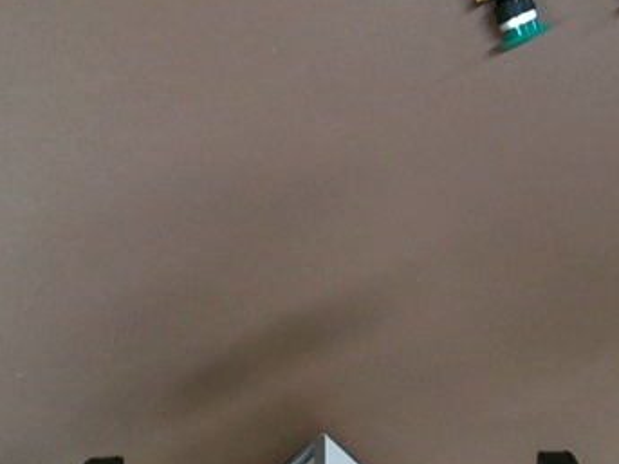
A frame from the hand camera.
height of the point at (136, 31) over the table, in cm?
Its height is 0.0 centimetres.
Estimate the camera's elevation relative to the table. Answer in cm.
It's 53.9 centimetres up.
